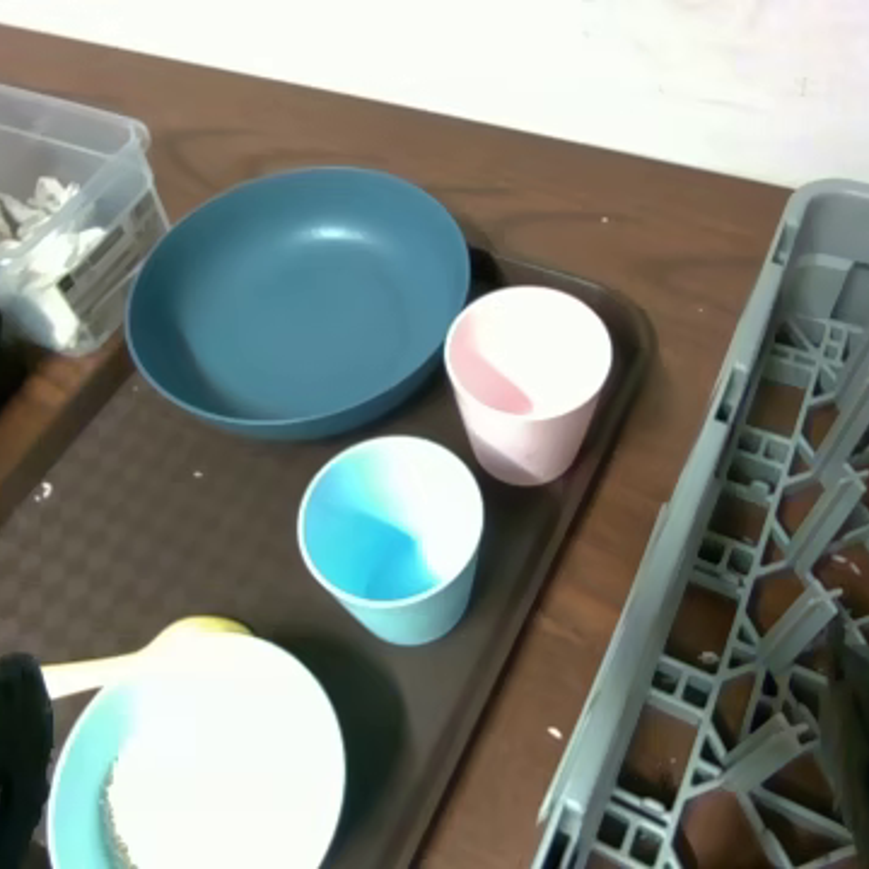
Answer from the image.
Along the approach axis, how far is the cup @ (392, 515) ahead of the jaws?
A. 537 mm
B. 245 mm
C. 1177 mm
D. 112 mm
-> B
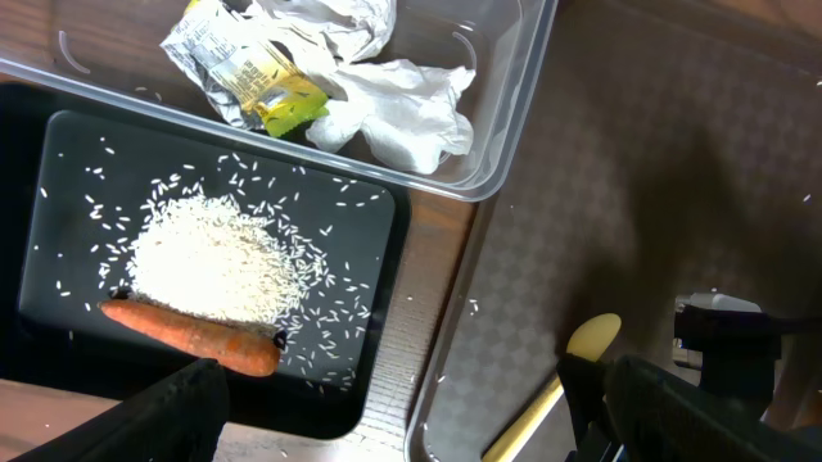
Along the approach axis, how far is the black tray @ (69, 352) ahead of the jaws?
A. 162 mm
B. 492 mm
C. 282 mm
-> A
